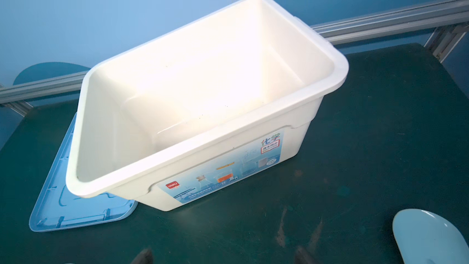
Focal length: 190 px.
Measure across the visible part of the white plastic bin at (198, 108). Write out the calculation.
Physical size ≈ 32.4 cm
Opposite edges: (67, 167), (334, 48)
Apparent size = √((334 - 67)² + (167 - 48)²) = 292 px
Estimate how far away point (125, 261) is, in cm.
31.5
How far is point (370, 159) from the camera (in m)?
0.309
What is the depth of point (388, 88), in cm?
36.6
